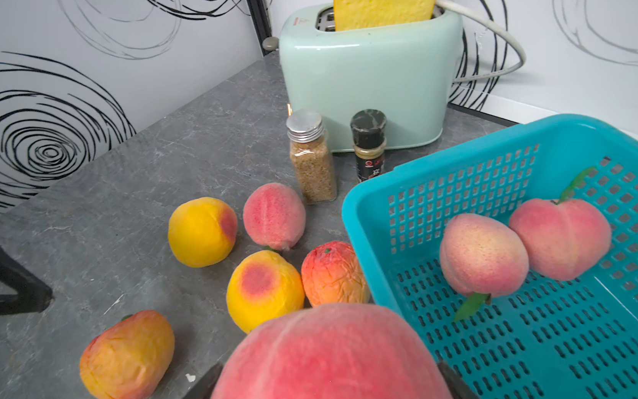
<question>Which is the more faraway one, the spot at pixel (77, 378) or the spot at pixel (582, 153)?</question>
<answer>the spot at pixel (77, 378)</answer>
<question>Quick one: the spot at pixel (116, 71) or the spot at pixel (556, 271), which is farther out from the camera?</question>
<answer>the spot at pixel (116, 71)</answer>
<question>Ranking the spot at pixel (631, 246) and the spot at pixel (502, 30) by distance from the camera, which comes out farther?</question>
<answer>the spot at pixel (502, 30)</answer>
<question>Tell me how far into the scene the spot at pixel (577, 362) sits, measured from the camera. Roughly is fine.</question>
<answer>21 cm</answer>
